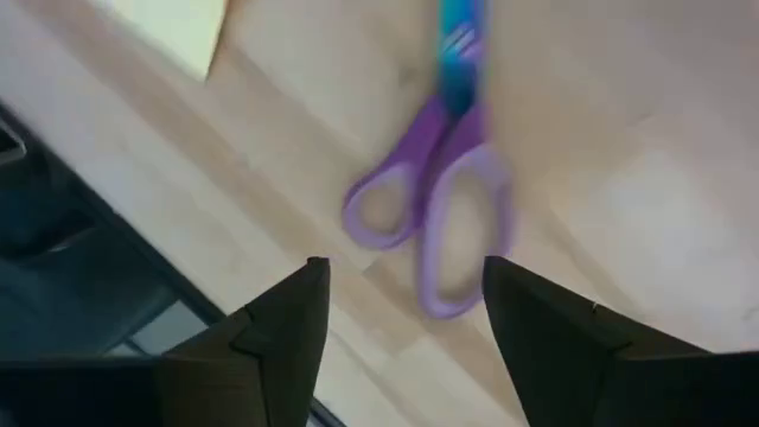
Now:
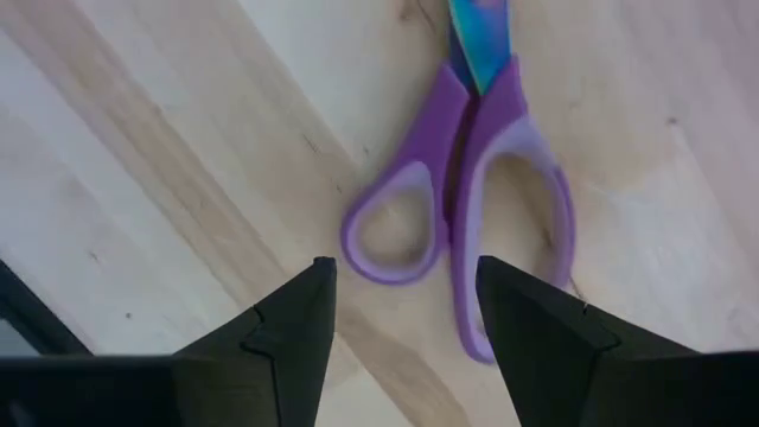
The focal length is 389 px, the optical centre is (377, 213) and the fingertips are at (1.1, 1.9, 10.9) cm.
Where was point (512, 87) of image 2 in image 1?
[475, 122]
